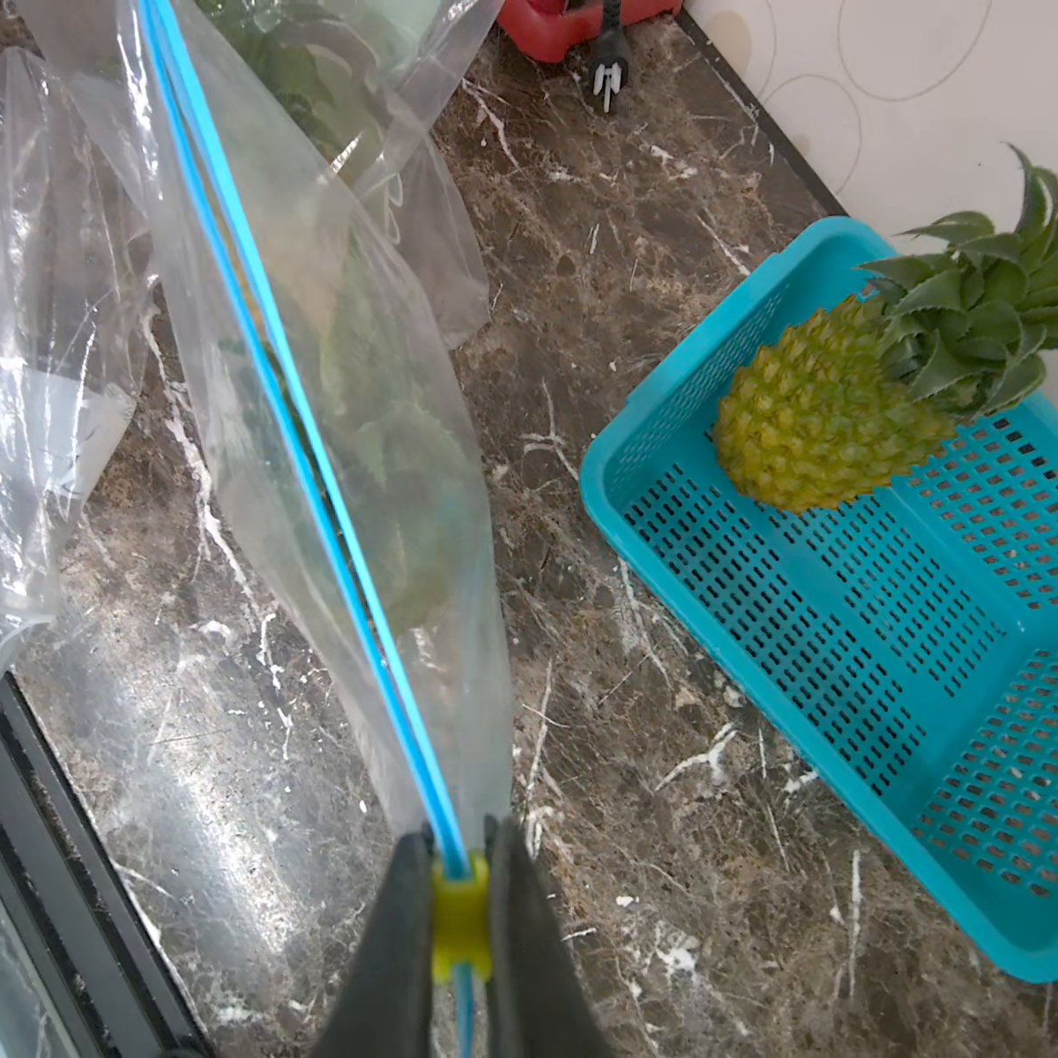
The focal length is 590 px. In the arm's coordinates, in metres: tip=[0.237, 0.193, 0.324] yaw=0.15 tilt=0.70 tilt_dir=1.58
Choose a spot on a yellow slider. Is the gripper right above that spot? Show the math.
Yellow slider: pixel (458, 917)
Where the gripper would land: (462, 863)
Gap right in the image ≈ -0.001 m
Gap up in the image ≈ -0.003 m
Image right, in the arm's axes = (cos(yaw), sin(yaw)) = (cos(0.15), sin(0.15)) = (0.989, 0.149)
Image up, in the arm's axes = (-sin(yaw), cos(yaw)) = (-0.149, 0.989)
Move = gap right · image right + gap up · image up = -0.001 · (0.989, 0.149) + (-0.003) · (-0.149, 0.989) = (-0.001, -0.003) m
Target = tip + move = (0.237, 0.193) + (-0.001, -0.003) = (0.236, 0.190) m
Length of the move = √((-0.001)² + (-0.003)²) = 0.003 m
Lined up (within 0.02 m)? 0.003 < 0.02, so yes
